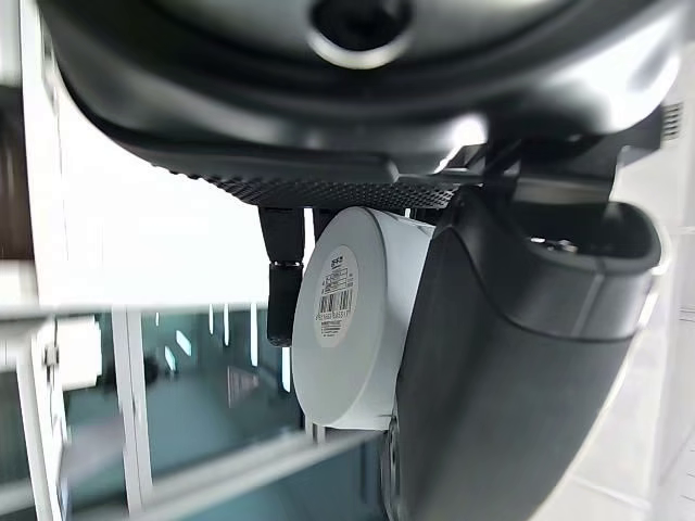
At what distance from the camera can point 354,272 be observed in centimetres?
9.7

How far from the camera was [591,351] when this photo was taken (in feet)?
0.168

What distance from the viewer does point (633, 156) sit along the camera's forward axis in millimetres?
57

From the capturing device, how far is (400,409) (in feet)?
0.251

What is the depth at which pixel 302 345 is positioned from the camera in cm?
11.4

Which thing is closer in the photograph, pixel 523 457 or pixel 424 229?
pixel 523 457

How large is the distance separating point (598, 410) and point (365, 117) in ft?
0.205

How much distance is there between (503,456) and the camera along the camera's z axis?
2.47 inches

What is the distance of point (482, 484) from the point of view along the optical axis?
0.220 feet

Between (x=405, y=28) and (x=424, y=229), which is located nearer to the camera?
(x=405, y=28)

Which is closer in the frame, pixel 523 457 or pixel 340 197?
pixel 523 457

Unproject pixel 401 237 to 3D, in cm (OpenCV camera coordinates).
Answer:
(1.0, -1.0, 9.2)

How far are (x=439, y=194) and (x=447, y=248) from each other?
0.151 ft

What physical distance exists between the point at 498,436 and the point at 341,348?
4.6 cm

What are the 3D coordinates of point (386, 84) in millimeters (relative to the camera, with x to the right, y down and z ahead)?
(3, -26, 46)

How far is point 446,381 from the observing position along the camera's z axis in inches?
2.43

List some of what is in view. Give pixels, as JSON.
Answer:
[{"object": "white cup", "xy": [354, 316]}]

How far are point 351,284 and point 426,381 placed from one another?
3.9 cm
